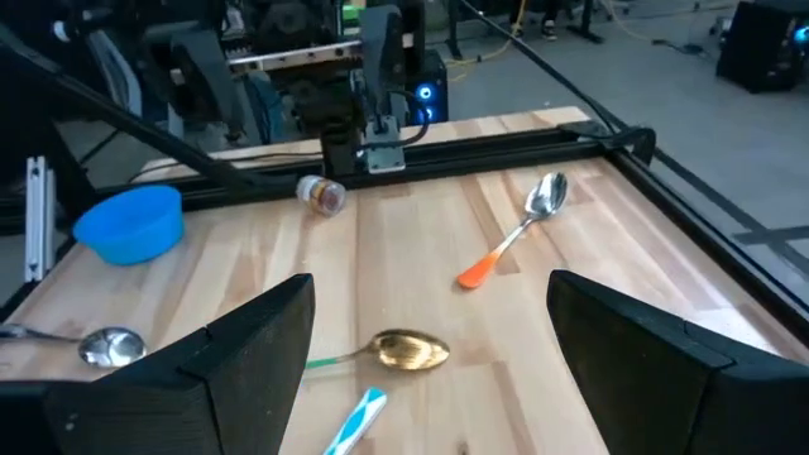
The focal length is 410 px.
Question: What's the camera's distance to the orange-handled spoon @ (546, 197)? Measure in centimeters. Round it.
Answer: 47 centimeters

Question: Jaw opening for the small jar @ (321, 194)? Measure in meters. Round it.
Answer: 0.04 meters

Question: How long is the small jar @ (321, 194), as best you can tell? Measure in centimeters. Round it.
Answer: 6 centimeters

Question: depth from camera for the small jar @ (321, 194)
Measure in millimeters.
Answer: 510 millimeters

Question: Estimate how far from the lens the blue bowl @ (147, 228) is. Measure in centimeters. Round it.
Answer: 47 centimeters

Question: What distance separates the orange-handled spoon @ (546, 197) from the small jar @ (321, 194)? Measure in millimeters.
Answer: 268 millimeters

